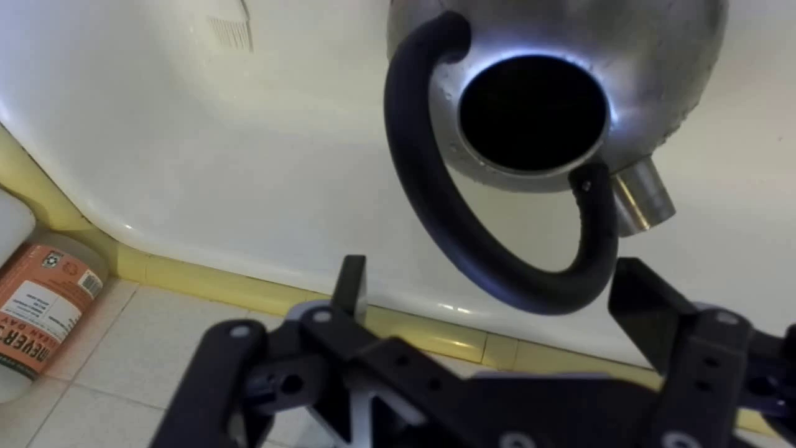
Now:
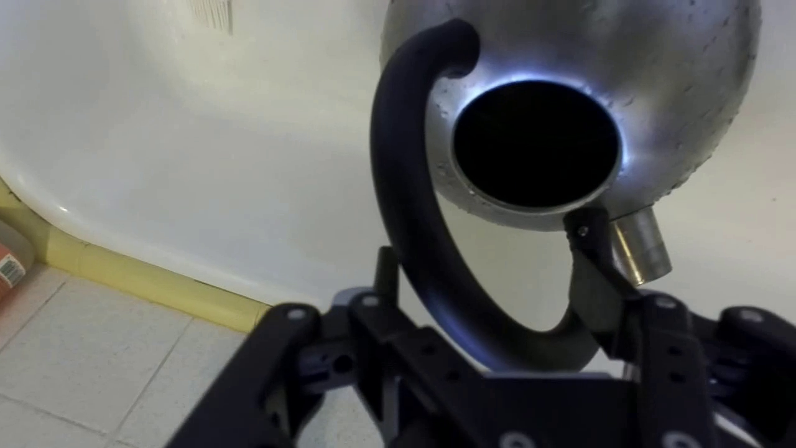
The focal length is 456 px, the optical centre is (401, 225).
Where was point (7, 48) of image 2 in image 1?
[68, 92]
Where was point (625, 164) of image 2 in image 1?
[615, 119]
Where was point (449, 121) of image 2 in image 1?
[453, 101]
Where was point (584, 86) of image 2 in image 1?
[565, 55]
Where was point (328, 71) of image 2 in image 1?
[342, 74]
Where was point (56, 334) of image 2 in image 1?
[135, 336]
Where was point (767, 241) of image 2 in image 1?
[778, 179]
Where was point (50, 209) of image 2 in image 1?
[116, 227]
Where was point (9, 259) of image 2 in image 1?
[88, 274]
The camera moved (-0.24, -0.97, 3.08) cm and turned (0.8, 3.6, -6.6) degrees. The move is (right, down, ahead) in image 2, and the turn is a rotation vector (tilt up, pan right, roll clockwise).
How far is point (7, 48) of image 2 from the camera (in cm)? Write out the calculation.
Match in image 1: (68, 92)
Lens distortion: small
Corrected for the turn = (68, 92) rotated by (-0.8, -3.6, 6.6) degrees = (42, 52)
Parallax in x = 42 − 7 = 35 px
Pixels from centre = 42 − 401 = -359 px
Depth = (focal length × move right − pixels from centre × move ahead) / parallax = (456 × (-0.24) − (-359) × 3.08) / 35 = (-109.44 − (-1105.72)) / 35 = 996.28 / 35 = 28.5 cm
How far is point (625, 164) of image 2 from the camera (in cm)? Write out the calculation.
Match in image 1: (615, 119)
Lens distortion: small
Corrected for the turn = (615, 119) rotated by (-0.8, -3.6, 6.6) degrees = (590, 151)
Parallax in x = 590 − 625 = -35 px
Pixels from centre = 590 − 401 = 189 px
Depth = (focal length × move right − pixels from centre × move ahead) / parallax = (456 × (-0.24) − 189 × 3.08) / (-35) = (-109.44 − 582.12) / (-35) = -691.56 / (-35) = 19.8 cm
